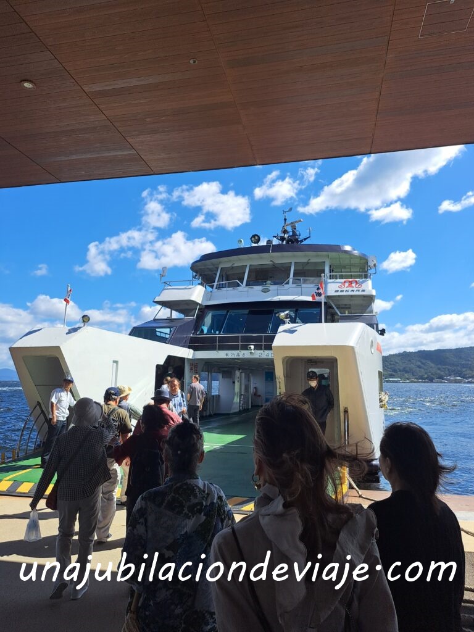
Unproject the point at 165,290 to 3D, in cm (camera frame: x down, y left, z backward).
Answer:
(-86, 241, -1450)

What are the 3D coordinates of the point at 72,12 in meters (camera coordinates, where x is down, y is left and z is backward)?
(-2.20, 1.19, -3.12)

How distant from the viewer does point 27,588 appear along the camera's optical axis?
3365 millimetres

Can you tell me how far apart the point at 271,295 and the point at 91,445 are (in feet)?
35.2

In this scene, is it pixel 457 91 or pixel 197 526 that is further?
pixel 457 91

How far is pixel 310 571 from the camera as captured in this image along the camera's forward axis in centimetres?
111

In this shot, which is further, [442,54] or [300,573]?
[442,54]

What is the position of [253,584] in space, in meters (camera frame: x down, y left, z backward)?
(0.70, -0.04, -1.13)

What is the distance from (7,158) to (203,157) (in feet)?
7.74

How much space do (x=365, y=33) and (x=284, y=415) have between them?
3.21 metres

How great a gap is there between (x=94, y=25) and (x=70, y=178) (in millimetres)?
2812

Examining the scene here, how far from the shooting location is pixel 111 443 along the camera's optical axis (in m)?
4.06

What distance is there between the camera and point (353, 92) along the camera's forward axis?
154 inches

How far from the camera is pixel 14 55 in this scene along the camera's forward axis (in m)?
3.54

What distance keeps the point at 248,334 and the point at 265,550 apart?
11.3 metres

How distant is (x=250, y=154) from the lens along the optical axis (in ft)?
16.6

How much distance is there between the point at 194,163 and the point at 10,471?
5714 mm

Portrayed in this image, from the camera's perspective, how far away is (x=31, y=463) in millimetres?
7527

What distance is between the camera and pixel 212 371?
16984 millimetres

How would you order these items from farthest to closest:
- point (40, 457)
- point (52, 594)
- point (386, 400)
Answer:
1. point (386, 400)
2. point (40, 457)
3. point (52, 594)

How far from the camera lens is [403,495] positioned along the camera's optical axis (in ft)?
5.53

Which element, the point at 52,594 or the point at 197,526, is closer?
the point at 197,526

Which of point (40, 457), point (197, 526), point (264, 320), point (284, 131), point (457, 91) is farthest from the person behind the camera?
point (264, 320)
